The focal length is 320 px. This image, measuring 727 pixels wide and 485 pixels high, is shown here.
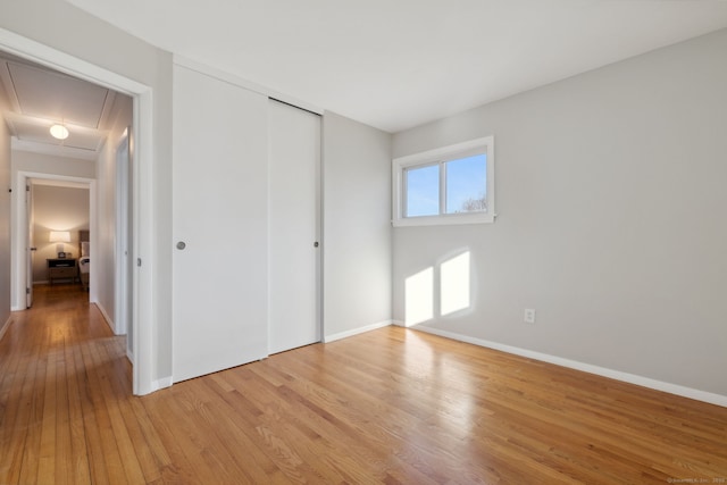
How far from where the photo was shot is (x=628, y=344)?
243cm

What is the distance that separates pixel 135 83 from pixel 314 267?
6.89 ft

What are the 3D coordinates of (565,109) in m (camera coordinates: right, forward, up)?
(1.74, 2.73, 1.15)

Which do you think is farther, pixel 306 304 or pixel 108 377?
pixel 306 304

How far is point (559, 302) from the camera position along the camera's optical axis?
9.08 feet

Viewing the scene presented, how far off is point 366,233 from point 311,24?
2.25m

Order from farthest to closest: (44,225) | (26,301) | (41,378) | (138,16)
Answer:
(44,225) → (26,301) → (41,378) → (138,16)

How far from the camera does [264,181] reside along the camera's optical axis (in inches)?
113

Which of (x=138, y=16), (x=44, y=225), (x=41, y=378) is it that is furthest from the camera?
(x=44, y=225)

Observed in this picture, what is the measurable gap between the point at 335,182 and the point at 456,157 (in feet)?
4.56

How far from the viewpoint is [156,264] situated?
7.46ft

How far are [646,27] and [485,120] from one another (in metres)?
1.32

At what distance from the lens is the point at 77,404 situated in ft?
6.72

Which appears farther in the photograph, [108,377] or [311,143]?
[311,143]

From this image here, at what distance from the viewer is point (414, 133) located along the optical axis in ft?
12.9

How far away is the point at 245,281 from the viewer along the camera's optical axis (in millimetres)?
2777

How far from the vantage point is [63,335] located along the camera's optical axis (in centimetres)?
351

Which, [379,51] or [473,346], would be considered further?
[473,346]

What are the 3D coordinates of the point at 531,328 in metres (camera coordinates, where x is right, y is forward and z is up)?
(1.55, 2.94, -0.80)

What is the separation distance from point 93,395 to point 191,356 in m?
0.62

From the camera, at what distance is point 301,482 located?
141 cm

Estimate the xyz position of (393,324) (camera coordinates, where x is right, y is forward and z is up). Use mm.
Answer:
(394, 4145, -1070)

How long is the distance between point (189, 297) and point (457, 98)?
300 centimetres
